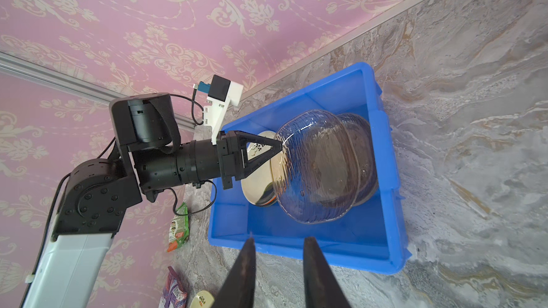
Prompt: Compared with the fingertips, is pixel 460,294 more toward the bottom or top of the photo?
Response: bottom

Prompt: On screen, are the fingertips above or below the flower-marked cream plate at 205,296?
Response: above

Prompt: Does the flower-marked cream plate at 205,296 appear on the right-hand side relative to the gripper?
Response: no

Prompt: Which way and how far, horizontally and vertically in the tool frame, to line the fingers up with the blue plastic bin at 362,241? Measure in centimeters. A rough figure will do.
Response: right by 13, down by 20

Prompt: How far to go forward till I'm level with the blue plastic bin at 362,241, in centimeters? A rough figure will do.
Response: 15

